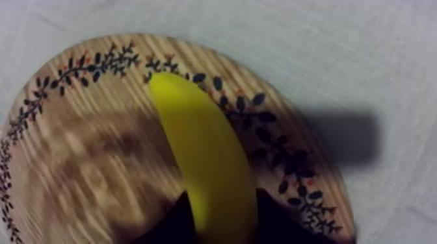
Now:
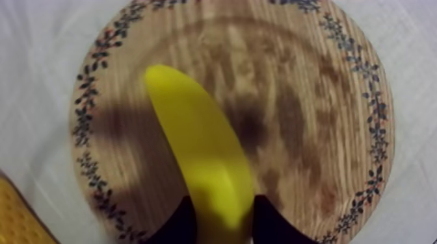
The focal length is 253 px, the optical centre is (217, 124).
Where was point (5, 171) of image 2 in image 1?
out of view
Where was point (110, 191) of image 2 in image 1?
out of view
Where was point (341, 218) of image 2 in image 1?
out of view
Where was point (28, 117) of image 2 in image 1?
out of view
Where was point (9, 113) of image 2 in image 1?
out of view
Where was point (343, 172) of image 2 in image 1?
out of view
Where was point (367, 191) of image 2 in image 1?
out of view
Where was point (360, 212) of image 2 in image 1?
out of view
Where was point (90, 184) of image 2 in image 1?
out of view
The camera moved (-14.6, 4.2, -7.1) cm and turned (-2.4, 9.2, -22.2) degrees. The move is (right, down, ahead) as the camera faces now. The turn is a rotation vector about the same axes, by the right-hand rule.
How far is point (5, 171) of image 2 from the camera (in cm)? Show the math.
In image 1: out of view, so can't triangulate
Estimated depth ≈ 24.6 cm
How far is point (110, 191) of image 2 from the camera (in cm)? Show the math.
In image 1: out of view, so can't triangulate
Estimated depth ≈ 23.5 cm
